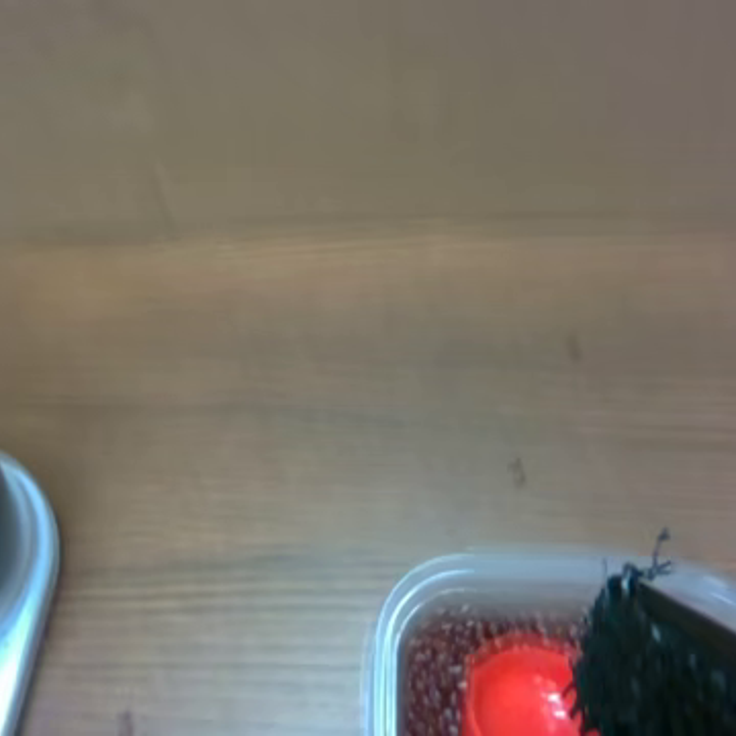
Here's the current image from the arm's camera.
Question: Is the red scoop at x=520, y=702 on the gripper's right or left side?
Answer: Right

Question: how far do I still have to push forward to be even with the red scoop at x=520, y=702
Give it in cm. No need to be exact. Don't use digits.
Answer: Twelve centimetres

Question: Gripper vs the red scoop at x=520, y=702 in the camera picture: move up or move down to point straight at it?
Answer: Down

